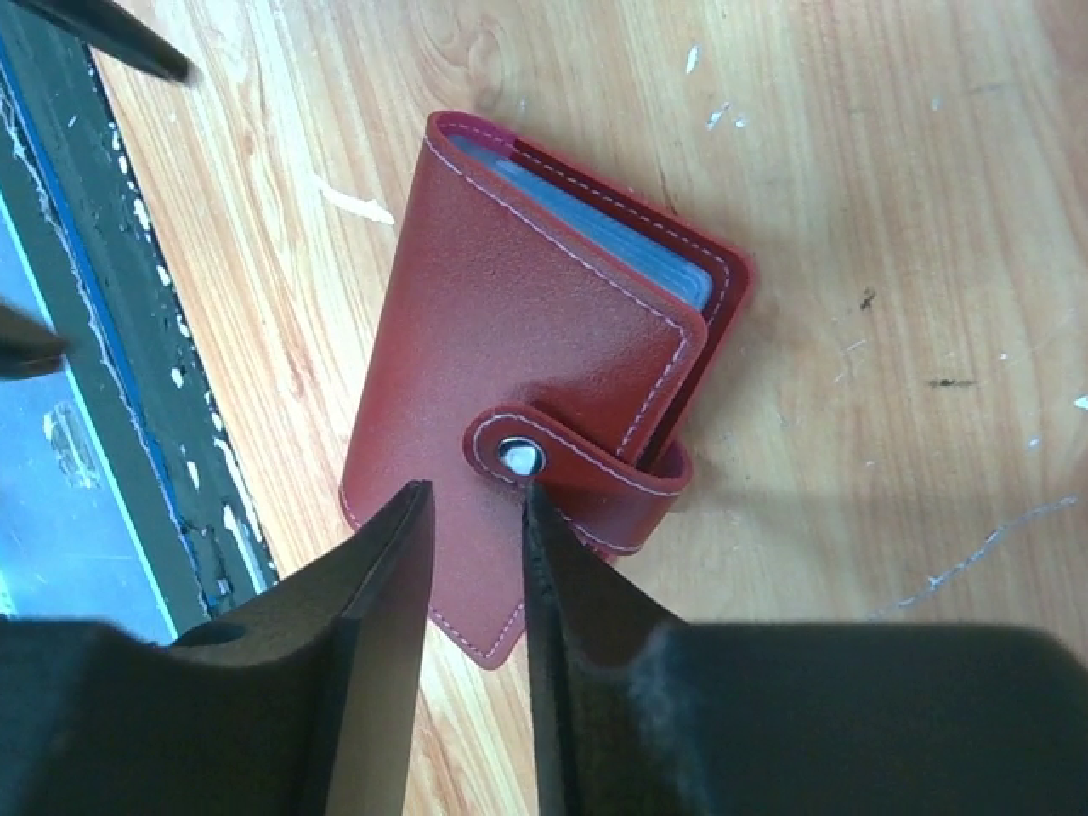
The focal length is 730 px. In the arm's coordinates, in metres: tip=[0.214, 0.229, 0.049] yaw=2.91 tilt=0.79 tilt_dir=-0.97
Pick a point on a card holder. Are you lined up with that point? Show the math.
Card holder: at (555, 323)
Spot straight below the gripper: (490, 489)
Offset right in the picture ≈ 0.014 m
Offset up in the picture ≈ 0.037 m
Picture right, in the arm's axes = (cos(yaw), sin(yaw)) = (cos(2.91), sin(2.91)) = (-0.973, 0.230)
Picture up, in the arm's axes = (-sin(yaw), cos(yaw)) = (-0.230, -0.973)
Move = offset right × picture right + offset up × picture up = 0.014 × (-0.973, 0.230) + 0.037 × (-0.230, -0.973) = (-0.022, -0.033) m
Goal = tip + move = (0.214, 0.229) + (-0.022, -0.033) = (0.192, 0.196) m
Length of the move = √((-0.022)² + (-0.033)²) = 0.040 m
Lined up (within 0.02 m)? 0.040 ≥ 0.02, so no
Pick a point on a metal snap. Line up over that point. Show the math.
Metal snap: at (521, 454)
Spot straight below the gripper: (490, 489)
Offset right in the picture ≈ 0.010 m
Offset up in the picture ≈ 0.012 m
Picture right, in the arm's axes = (cos(yaw), sin(yaw)) = (cos(2.91), sin(2.91)) = (-0.973, 0.230)
Picture up, in the arm's axes = (-sin(yaw), cos(yaw)) = (-0.230, -0.973)
Move = offset right × picture right + offset up × picture up = 0.010 × (-0.973, 0.230) + 0.012 × (-0.230, -0.973) = (-0.012, -0.009) m
Goal = tip + move = (0.214, 0.229) + (-0.012, -0.009) = (0.202, 0.220) m
Length of the move = √((-0.012)² + (-0.009)²) = 0.015 m
Lined up before the move (within 0.02 m)? 0.015 < 0.02, so yes
